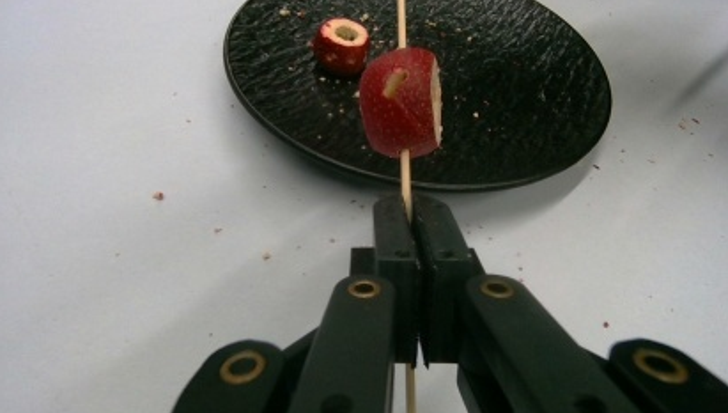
Give a pixel on a red fruit slice, and its distance along the optical axis in m.
[401, 101], 0.088 meters
Which of these two is further from the camera: the point at [643, 54], the point at [263, 105]?
point at [643, 54]
Depth estimate for the point at [468, 280], please. I need it in m.
0.073
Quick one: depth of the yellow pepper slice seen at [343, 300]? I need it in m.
Not found
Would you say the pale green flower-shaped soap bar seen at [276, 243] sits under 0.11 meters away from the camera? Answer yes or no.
Not in frame
